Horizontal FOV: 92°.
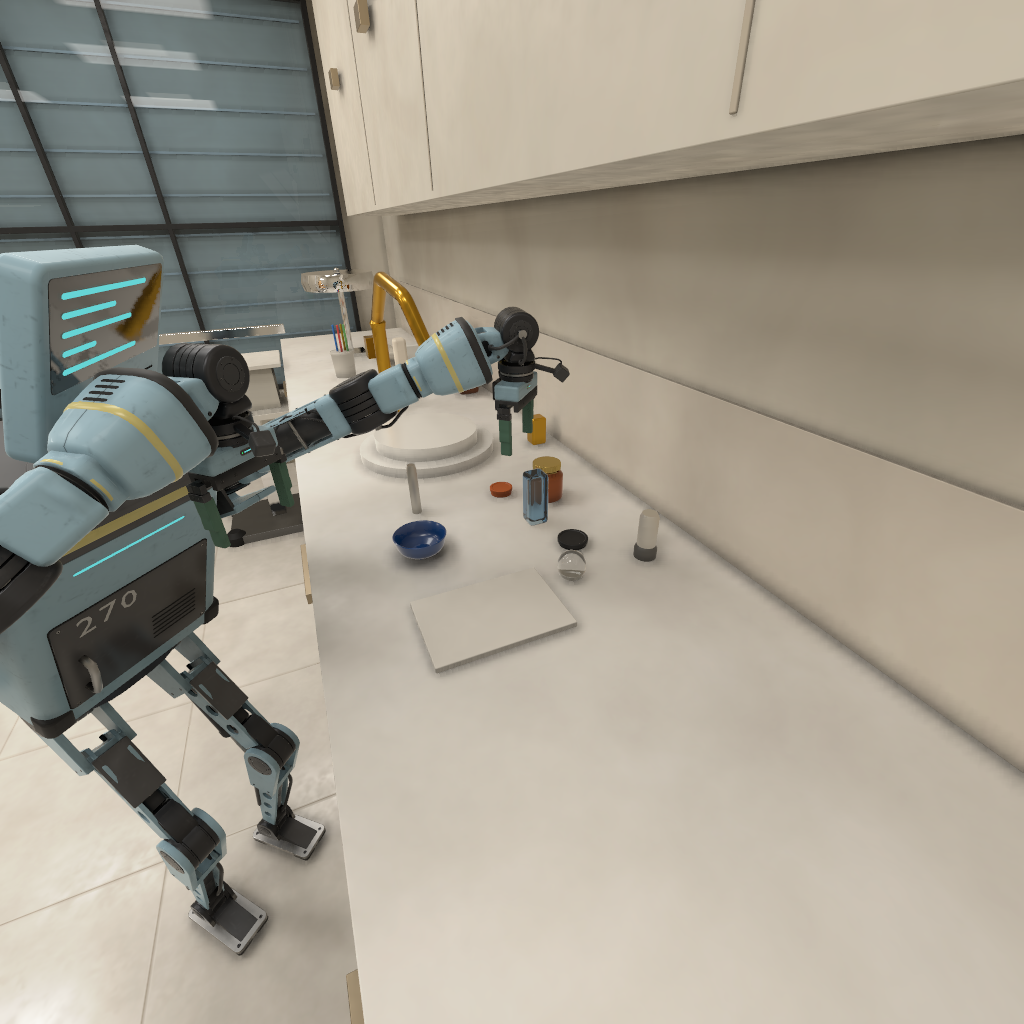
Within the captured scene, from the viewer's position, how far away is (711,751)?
2.193ft

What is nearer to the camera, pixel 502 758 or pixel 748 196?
pixel 502 758

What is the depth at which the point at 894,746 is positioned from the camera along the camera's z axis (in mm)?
668

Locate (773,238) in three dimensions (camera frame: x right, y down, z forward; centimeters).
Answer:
(42.0, -43.9, 79.5)

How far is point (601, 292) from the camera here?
1.25 metres

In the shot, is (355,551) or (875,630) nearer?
(875,630)

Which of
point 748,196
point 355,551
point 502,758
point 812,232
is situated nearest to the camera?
point 502,758

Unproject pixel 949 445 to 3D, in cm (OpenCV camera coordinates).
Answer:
(56.1, -8.5, 63.5)

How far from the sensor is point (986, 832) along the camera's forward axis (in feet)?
1.88

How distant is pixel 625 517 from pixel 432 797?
77.3 cm

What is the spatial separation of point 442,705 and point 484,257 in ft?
5.63

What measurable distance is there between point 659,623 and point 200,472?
2.454 ft

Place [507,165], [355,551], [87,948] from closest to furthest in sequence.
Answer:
[507,165]
[355,551]
[87,948]

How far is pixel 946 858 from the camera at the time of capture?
551 mm

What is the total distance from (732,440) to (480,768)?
0.73m

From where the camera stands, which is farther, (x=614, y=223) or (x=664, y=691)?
(x=614, y=223)

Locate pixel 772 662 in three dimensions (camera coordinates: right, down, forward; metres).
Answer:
(0.421, 0.243, 0.800)

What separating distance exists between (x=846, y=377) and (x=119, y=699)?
8.255 ft

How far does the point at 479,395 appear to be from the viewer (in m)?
2.10

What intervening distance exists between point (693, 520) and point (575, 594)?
0.35m

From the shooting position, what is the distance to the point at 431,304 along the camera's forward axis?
269.1 centimetres

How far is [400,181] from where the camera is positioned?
64.88 inches

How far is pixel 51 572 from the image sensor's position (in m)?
0.46
